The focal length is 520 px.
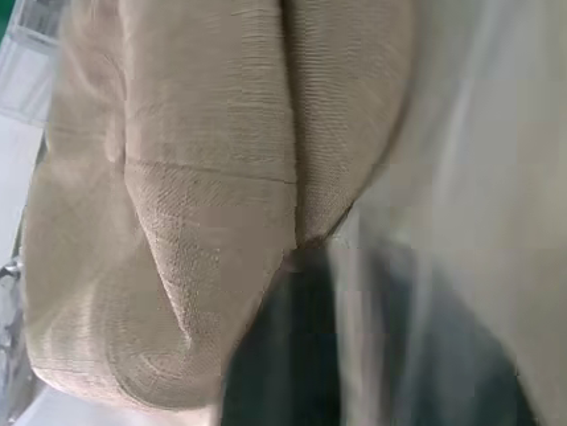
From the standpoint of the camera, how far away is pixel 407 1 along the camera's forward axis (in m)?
0.130

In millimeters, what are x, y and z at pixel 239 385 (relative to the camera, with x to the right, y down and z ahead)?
(-6, 24, 73)

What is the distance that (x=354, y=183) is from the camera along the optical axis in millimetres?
119

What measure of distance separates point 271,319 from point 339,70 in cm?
6.6

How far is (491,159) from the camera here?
0.114 meters

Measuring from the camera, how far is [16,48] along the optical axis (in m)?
0.489

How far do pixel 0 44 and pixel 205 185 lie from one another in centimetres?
49.6

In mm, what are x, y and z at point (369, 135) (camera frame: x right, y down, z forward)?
(20, -18, 119)

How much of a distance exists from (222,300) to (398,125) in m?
0.057

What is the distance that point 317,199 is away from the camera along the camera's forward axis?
11.7cm

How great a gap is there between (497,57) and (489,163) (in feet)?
0.097

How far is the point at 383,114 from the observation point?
0.392ft

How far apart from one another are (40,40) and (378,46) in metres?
0.438

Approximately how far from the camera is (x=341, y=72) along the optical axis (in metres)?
0.118

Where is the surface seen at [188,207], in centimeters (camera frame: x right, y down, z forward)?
(-1.9, -0.1, 10.9)

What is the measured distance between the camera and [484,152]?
0.377ft

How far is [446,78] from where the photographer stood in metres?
0.123
